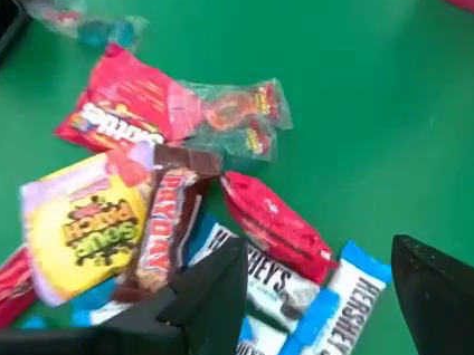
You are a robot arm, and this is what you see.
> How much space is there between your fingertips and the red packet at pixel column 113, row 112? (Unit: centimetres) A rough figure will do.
19cm
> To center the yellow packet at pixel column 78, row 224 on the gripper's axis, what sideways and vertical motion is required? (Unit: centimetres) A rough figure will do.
13cm left / 3cm down
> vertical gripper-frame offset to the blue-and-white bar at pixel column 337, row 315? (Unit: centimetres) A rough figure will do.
8cm down
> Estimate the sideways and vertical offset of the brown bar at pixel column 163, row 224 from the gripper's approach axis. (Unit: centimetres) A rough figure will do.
8cm left / 3cm down
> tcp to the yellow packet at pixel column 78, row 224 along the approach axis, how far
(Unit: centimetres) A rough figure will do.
9cm
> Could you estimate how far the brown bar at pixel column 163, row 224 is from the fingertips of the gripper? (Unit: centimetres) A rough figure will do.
12cm
